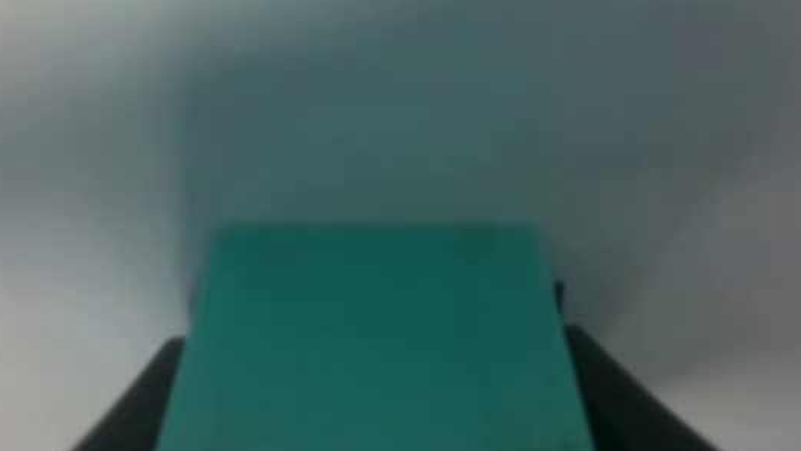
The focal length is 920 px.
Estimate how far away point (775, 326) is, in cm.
12.2
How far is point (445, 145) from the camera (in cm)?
11.1
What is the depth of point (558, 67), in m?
0.106
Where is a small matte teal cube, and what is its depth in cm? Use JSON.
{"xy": [370, 364], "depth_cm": 9.8}
